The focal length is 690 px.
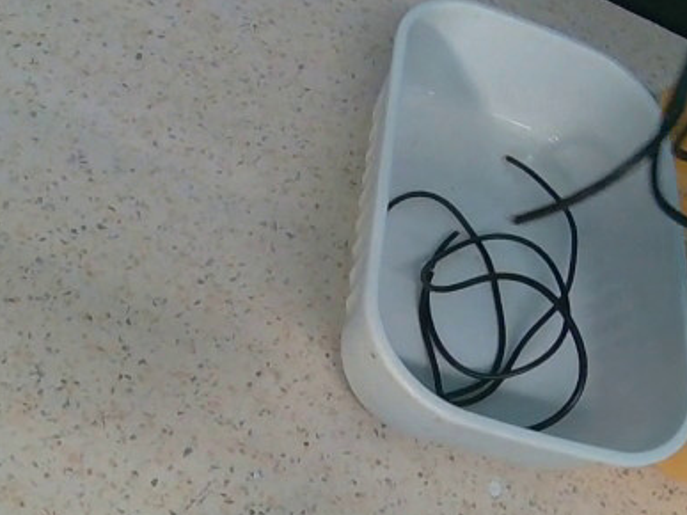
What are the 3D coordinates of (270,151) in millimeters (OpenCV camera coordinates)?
(-40, -57, 377)

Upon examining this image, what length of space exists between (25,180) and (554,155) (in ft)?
1.014

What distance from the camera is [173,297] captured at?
1.032ft

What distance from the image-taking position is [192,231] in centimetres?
33.5

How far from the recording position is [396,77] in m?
0.343

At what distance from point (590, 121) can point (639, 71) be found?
148 millimetres

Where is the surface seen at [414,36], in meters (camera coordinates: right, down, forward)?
(0.037, -0.118, 0.383)

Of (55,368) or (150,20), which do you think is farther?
(150,20)

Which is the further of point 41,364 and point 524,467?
point 524,467

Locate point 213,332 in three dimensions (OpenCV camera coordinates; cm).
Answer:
(-6.0, 3.5, 31.4)

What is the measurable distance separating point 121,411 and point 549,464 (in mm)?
189

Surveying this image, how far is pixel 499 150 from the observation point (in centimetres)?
43.8

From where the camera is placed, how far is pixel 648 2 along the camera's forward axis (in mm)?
584

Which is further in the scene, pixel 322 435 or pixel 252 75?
pixel 252 75

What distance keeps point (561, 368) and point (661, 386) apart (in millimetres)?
55

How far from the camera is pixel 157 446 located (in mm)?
280

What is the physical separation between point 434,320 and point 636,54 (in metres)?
0.325

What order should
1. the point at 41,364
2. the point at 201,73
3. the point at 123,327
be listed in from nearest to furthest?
the point at 41,364 → the point at 123,327 → the point at 201,73

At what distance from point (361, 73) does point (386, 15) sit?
0.061 meters

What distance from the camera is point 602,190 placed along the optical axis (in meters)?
0.417

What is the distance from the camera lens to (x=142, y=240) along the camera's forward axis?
0.323 m

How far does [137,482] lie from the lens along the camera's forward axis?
0.886 ft

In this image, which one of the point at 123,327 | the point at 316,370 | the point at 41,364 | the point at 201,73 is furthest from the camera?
the point at 201,73
